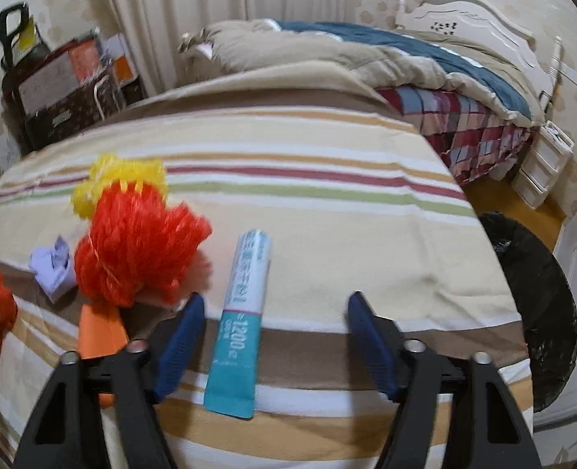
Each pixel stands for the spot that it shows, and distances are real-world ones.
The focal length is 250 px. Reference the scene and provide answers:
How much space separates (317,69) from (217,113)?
0.136 m

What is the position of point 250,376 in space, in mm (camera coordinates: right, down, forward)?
(-16, 63, 97)

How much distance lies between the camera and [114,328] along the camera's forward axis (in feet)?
0.327

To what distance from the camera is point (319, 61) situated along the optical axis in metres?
0.267

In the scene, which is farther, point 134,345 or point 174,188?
point 174,188

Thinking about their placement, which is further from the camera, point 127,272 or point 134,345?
point 127,272

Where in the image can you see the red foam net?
(135, 247)

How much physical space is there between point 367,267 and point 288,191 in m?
0.078

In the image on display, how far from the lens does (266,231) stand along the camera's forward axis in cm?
15.5

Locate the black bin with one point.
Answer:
(536, 304)

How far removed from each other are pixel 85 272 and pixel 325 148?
202 millimetres

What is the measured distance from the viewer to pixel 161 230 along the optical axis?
0.105 metres

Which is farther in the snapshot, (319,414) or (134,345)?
(319,414)

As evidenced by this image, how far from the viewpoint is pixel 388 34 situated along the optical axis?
3.574ft

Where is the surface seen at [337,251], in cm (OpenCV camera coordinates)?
(2.9, 1.0, 14.5)

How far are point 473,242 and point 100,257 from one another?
0.753 feet

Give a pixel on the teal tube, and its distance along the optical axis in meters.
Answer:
[242, 320], 0.110 meters

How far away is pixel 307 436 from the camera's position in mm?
83

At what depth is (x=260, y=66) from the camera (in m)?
0.375

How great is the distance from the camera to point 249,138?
0.225 metres
